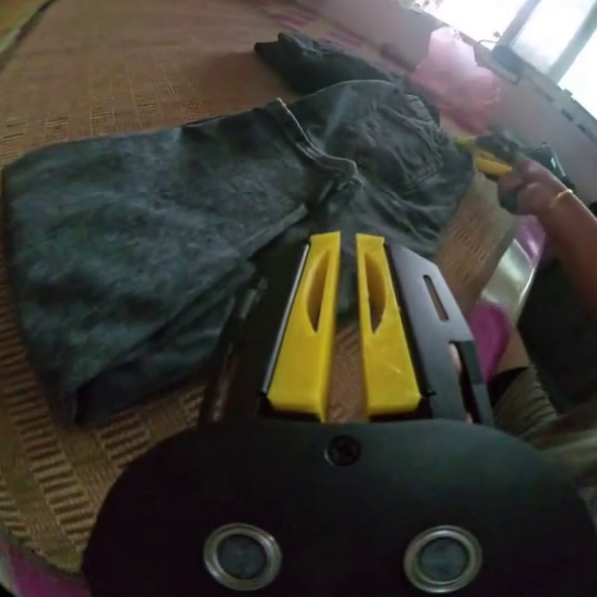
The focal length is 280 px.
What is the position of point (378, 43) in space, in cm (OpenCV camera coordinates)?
(50.9, -181.8, 145.8)

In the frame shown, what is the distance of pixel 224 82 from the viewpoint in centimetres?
52.4

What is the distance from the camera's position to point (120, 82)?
1.386 feet

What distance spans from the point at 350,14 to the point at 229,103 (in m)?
2.078

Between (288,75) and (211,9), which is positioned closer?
(288,75)

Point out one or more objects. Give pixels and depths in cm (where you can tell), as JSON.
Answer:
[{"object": "dark gray jeans", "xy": [197, 224]}, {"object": "dark garment", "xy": [318, 58], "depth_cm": 57.2}, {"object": "woven mat", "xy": [116, 62]}, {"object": "pink bag", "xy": [459, 73], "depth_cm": 89.1}]

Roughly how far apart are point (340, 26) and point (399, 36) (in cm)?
50.7

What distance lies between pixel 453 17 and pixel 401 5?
15.47 inches

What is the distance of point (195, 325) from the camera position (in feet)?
0.885

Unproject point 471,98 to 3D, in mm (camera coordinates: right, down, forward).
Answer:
(801, -925, 953)

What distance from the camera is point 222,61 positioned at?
586 millimetres

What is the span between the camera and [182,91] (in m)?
0.461

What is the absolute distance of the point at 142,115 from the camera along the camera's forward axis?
15.54 inches

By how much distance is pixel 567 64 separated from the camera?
2.598 feet

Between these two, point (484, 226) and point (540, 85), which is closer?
point (484, 226)

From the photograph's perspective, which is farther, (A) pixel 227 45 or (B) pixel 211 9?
(B) pixel 211 9

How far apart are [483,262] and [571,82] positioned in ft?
5.878

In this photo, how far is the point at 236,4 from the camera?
42.49 inches
